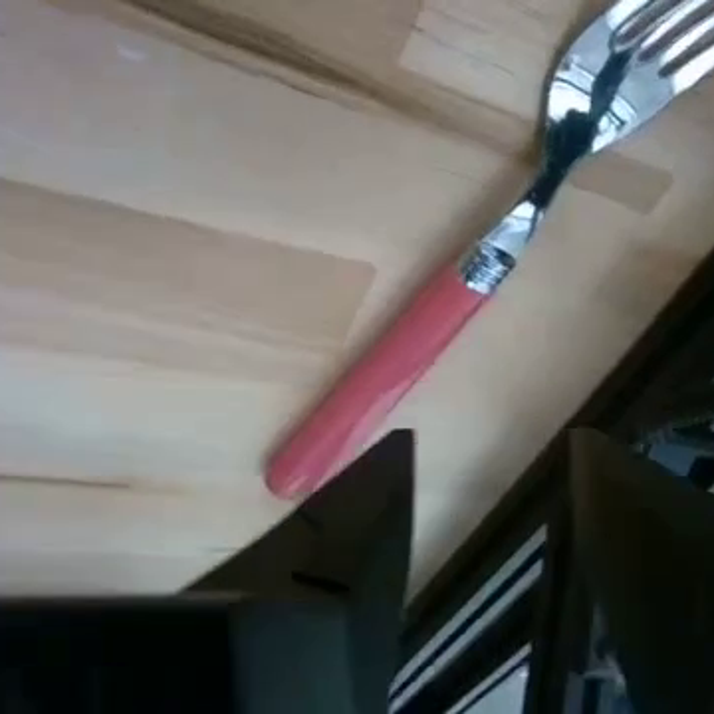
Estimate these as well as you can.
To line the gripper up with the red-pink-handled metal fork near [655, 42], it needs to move 0.029 meters right.
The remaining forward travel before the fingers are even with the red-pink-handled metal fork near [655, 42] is 0.039 meters.
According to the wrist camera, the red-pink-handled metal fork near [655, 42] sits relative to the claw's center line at 0.068 meters up.
